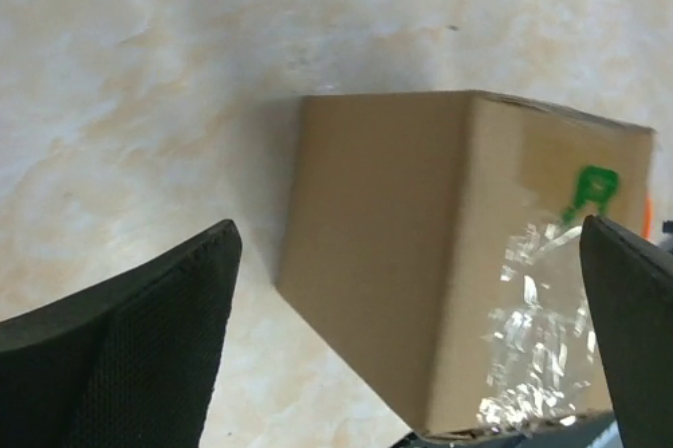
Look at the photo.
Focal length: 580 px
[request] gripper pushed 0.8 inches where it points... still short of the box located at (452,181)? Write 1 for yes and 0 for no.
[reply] 1
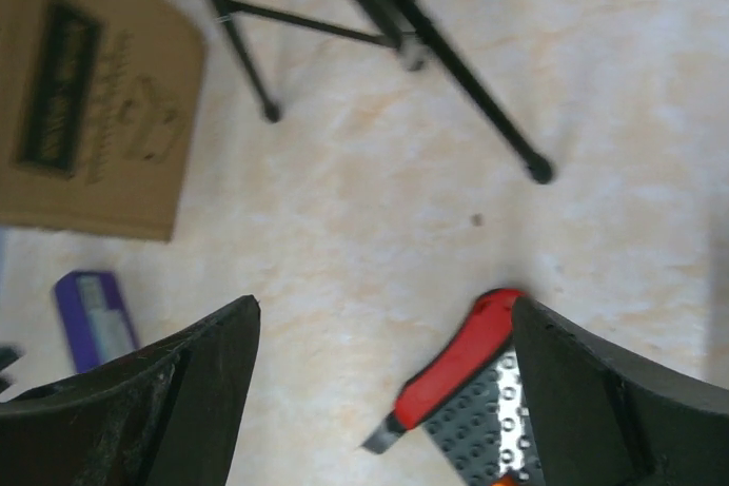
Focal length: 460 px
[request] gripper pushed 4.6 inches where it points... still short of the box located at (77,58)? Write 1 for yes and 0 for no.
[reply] 1
